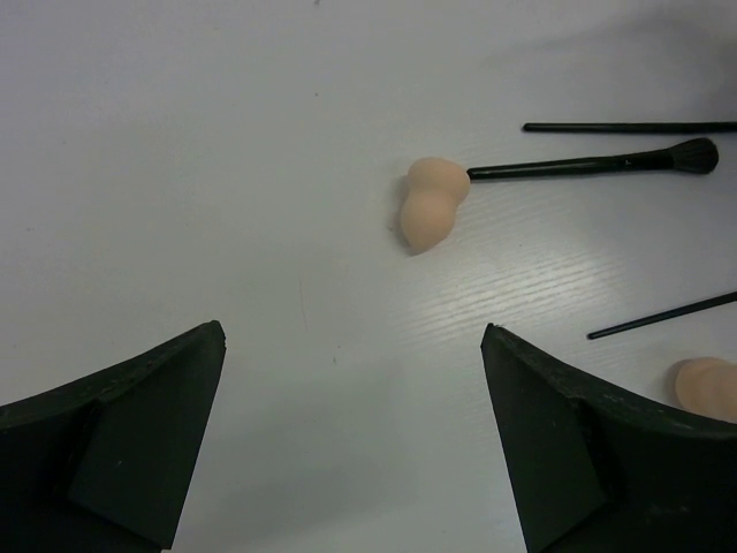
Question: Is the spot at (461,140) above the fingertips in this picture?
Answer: yep

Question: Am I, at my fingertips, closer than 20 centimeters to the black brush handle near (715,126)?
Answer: nope

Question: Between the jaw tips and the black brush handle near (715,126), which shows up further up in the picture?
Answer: the black brush handle near (715,126)

